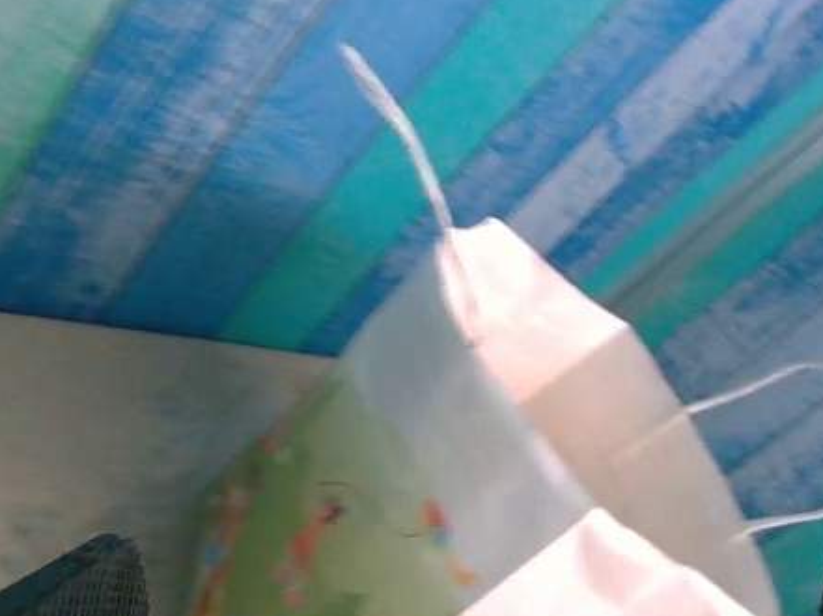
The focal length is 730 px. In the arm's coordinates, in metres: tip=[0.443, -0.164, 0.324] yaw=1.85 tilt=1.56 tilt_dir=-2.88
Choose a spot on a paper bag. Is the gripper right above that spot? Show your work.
Paper bag: pixel (512, 540)
Spot straight below the gripper: below the picture
Error right in the picture ~ 0.080 m
Error up in the picture ~ 0.111 m
Picture right, in the arm's axes = (cos(yaw), sin(yaw)) = (cos(1.85), sin(1.85)) = (-0.276, 0.961)
Picture up, in the arm's axes = (-sin(yaw), cos(yaw)) = (-0.961, -0.276)
Move = error right * picture right + error up * picture up = 0.080 * (-0.276, 0.961) + 0.111 * (-0.961, -0.276) = (-0.129, 0.046) m
New position = tip + move = (0.443, -0.164) + (-0.129, 0.046) = (0.314, -0.118) m
Length of the move = sqrt((-0.129)**2 + 0.046**2) = 0.137 m
Lined up (within 0.02 m)? 0.137 >= 0.02, so no
